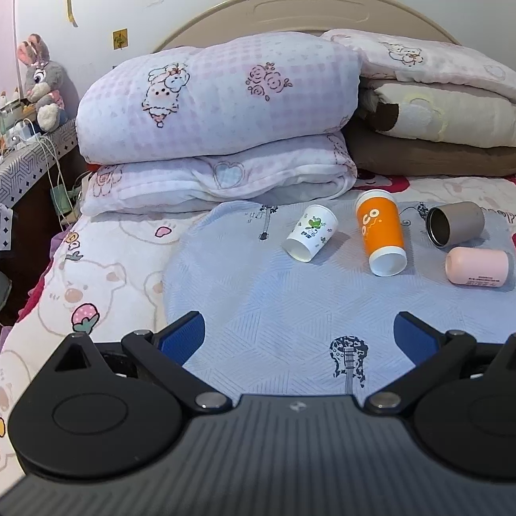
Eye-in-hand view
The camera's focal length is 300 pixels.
Were this image turned on its side counterclockwise, would the grey cup near (456, 222) be shown above or below the white cup near (317, 224)?
above
If a visual-servo error is the grey cup near (456, 222)'s pixel position minus the tall orange cup near (375, 208)'s, does the x part of that error point right or left?
right
